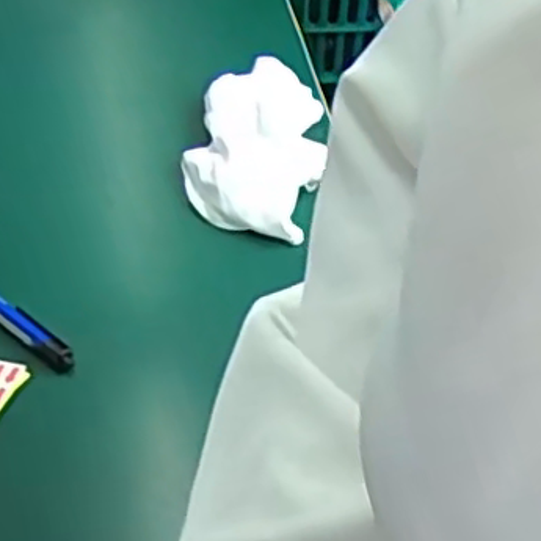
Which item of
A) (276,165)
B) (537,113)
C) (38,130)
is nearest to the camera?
(537,113)

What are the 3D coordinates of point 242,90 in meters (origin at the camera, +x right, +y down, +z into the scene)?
(-0.016, -0.110, 0.567)

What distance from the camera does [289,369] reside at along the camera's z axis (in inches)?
11.05

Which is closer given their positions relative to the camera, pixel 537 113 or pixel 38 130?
pixel 537 113

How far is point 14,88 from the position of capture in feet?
2.041

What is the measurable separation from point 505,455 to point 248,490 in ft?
0.488

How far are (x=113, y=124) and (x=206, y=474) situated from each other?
384mm

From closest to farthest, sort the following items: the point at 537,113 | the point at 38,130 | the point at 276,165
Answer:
the point at 537,113, the point at 276,165, the point at 38,130

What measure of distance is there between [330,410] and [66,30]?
459 millimetres

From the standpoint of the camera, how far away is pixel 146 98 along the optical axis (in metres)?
0.631

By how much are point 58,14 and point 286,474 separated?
1.577 ft

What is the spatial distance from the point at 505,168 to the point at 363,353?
0.444 ft

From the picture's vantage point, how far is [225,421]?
28.7 cm

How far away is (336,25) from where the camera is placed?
890 millimetres

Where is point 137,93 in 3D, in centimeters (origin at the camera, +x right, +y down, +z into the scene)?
(-8.8, -11.9, 62.9)

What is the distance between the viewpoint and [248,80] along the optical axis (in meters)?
0.575

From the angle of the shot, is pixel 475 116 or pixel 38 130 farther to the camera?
pixel 38 130

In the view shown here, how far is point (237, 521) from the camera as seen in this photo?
0.267 m

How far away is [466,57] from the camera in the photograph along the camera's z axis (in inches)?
5.56

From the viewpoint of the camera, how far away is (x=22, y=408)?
17.46 inches

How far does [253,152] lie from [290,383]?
0.896ft

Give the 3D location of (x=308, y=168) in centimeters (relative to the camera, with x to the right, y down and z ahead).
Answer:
(2.3, -5.9, 53.8)
